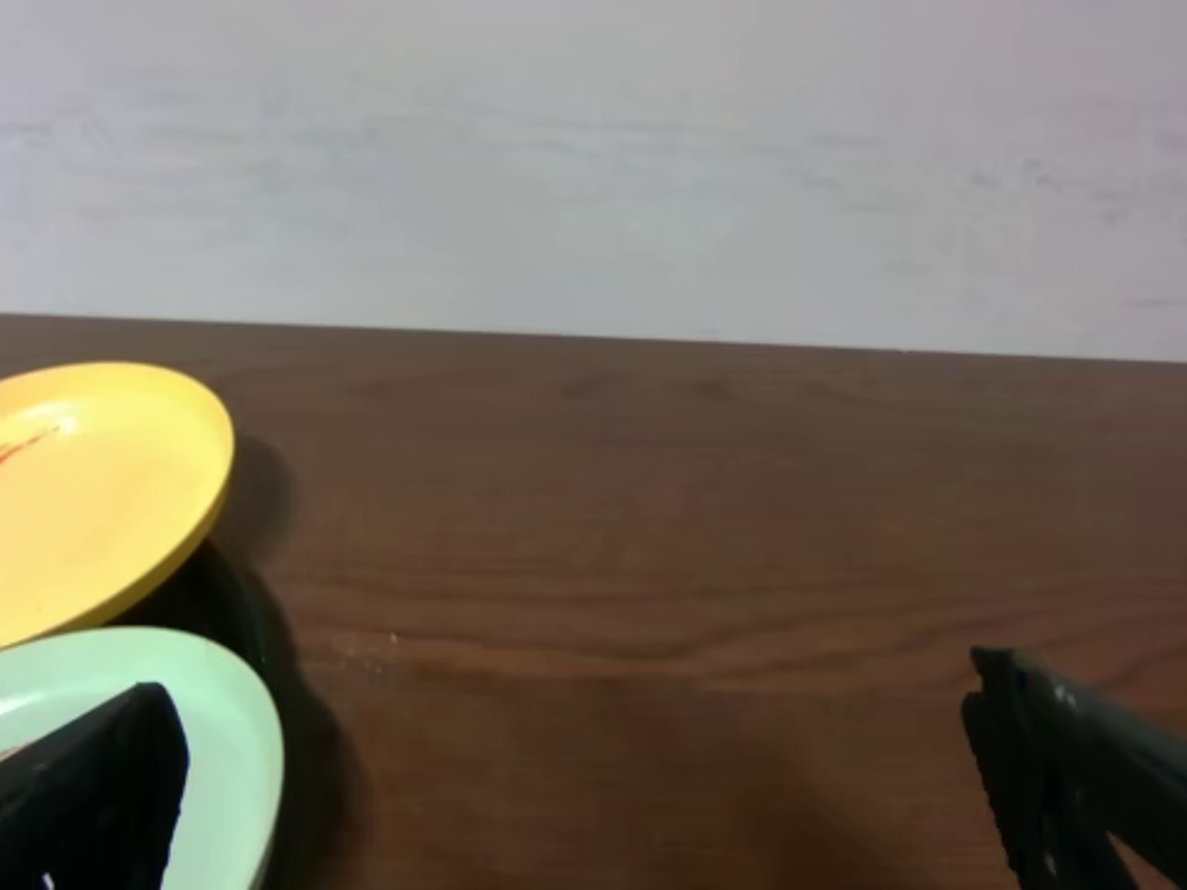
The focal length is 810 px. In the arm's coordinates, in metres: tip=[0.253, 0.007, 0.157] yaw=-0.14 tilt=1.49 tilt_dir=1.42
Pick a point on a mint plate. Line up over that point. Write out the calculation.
Mint plate: at (216, 718)
Going straight down, the gripper lands: below the image
Offset right in the image: about -0.107 m
Offset up in the image: about 0.118 m
Image right, in the arm's axes = (cos(yaw), sin(yaw)) = (cos(-0.14), sin(-0.14)) = (0.990, -0.140)
Image up, in the arm's axes = (-sin(yaw), cos(yaw)) = (0.140, 0.990)
Move = offset right * image right + offset up * image up = -0.107 * (0.990, -0.140) + 0.118 * (0.140, 0.990) = (-0.089, 0.132) m
Target = tip + move = (0.253, 0.007) + (-0.089, 0.132) = (0.164, 0.139) m
Distance to move = sqrt((-0.089)^2 + 0.132^2) = 0.159 m
Lined up before moving (within 0.02 m)? 0.159 >= 0.02, so no
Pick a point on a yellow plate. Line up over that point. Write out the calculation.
Yellow plate: at (6, 508)
Going straight down, the gripper lands: below the image
Offset right in the image: about -0.246 m
Offset up in the image: about 0.236 m
Image right, in the arm's axes = (cos(yaw), sin(yaw)) = (cos(-0.14), sin(-0.14)) = (0.990, -0.140)
Image up, in the arm's axes = (-sin(yaw), cos(yaw)) = (0.140, 0.990)
Move = offset right * image right + offset up * image up = -0.246 * (0.990, -0.140) + 0.236 * (0.140, 0.990) = (-0.211, 0.268) m
Target = tip + move = (0.253, 0.007) + (-0.211, 0.268) = (0.042, 0.275) m
Distance to move = sqrt((-0.211)^2 + 0.268^2) = 0.341 m
Lined up before moving (within 0.02 m)? 0.341 >= 0.02, so no
